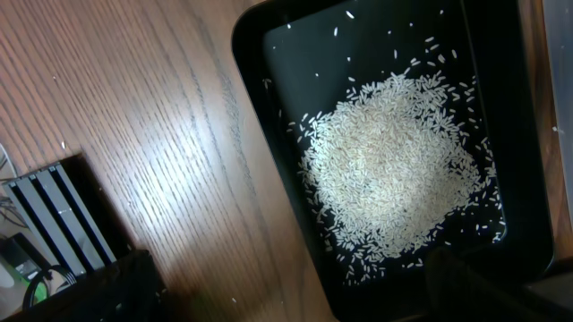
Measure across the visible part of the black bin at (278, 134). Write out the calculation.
True size ≈ 19.5 cm
Opposite edges: (276, 169), (536, 129)
Size in the image = √((536 − 276)² + (169 − 129)²) = 263 px
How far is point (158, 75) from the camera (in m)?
0.24
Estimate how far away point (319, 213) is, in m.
0.27
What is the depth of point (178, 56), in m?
0.24
